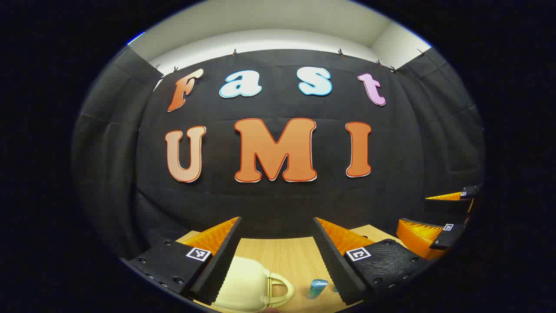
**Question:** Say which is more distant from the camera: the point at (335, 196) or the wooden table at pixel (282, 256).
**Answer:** The point at (335, 196) is the more distant one.

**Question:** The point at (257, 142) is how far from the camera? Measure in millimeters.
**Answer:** The point at (257, 142) sits about 634 mm away.

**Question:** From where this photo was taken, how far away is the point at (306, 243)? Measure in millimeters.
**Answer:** It's roughly 618 mm from the lens.

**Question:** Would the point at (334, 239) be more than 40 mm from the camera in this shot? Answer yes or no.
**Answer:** yes

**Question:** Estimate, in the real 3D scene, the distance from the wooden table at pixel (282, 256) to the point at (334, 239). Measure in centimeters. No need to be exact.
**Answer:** The distance is about 61 cm.

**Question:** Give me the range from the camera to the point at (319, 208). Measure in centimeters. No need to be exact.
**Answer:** About 66 cm.

